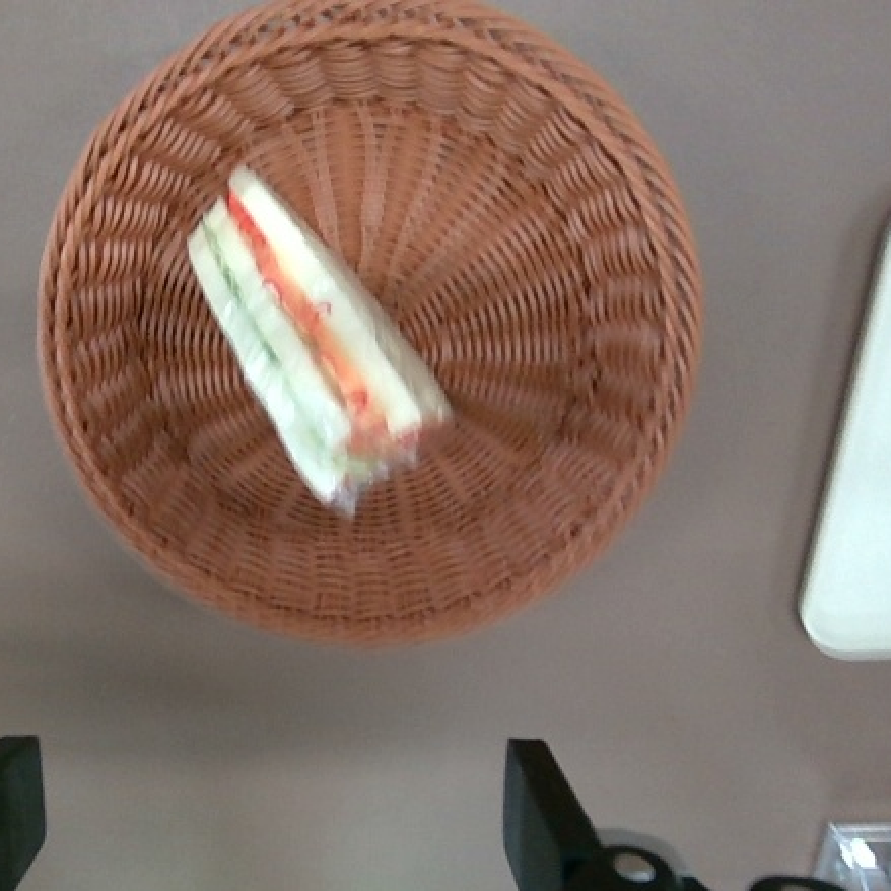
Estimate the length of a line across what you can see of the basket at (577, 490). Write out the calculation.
Actual size ≈ 28.5 cm
Edge pixels: (39, 321), (699, 321)
Apparent size = 699 - 39 = 660 px
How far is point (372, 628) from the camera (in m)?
0.409
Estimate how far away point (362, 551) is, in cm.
43.3
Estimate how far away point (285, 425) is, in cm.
29.9
